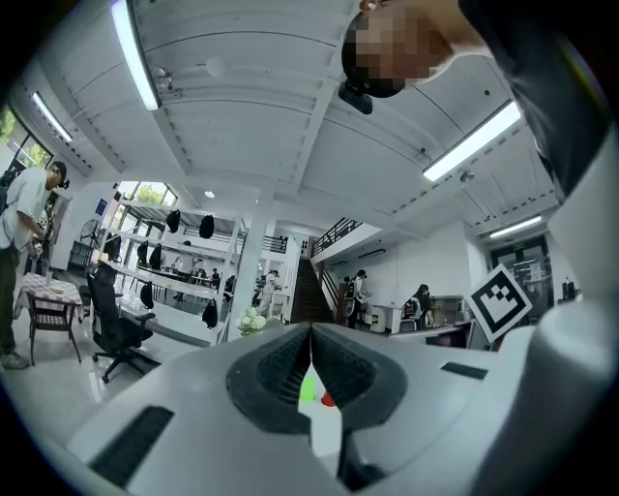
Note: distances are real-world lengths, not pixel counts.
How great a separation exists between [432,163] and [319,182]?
1.492 m

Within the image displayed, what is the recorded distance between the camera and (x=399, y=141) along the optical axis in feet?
3.969

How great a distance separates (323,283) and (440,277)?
331.9cm

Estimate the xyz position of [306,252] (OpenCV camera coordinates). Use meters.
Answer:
(-0.058, 0.051, 5.758)

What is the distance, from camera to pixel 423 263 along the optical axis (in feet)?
9.093

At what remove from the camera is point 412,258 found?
3067 mm

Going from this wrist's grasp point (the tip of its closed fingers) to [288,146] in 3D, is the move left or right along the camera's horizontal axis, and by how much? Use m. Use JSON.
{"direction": "left", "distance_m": 0.238}

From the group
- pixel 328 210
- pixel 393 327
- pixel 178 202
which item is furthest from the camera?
pixel 178 202

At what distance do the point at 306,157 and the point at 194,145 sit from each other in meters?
1.611

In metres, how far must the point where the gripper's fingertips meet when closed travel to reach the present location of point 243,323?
0.621

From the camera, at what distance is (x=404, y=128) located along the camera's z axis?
1049mm

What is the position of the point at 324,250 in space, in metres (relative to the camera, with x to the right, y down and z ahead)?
(0.609, -0.024, 5.200)

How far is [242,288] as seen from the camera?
5.489 feet

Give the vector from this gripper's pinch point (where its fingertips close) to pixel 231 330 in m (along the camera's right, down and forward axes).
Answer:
(-0.928, 0.915, 1.415)

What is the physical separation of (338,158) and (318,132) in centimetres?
42.9

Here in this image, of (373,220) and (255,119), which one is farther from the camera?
(373,220)

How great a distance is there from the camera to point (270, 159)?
176.9cm

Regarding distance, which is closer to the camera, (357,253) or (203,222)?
(203,222)

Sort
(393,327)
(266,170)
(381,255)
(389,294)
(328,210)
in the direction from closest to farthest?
(266,170) < (328,210) < (393,327) < (389,294) < (381,255)

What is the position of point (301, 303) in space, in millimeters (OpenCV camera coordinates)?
(-176, 1479, 3954)

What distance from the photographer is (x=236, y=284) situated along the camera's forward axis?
1667 mm

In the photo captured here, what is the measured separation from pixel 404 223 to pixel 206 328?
3.549 m

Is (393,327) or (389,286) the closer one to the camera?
(393,327)

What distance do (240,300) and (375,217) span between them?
8.283 ft

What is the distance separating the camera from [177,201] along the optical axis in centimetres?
475.9

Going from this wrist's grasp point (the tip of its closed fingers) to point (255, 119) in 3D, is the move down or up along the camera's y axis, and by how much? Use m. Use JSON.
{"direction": "up", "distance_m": 1.472}

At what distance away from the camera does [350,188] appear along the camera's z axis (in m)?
2.111
